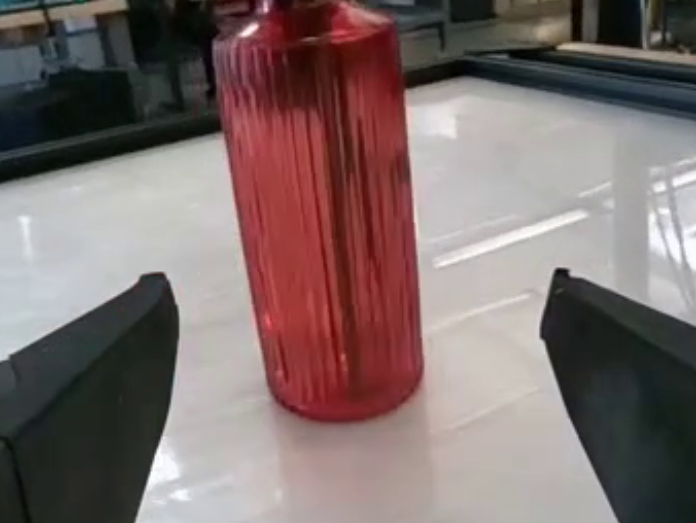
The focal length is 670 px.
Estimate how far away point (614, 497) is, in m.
0.09
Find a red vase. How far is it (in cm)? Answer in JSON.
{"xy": [320, 202], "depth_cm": 17.7}
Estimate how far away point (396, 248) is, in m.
0.19
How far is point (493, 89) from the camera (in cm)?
55.2
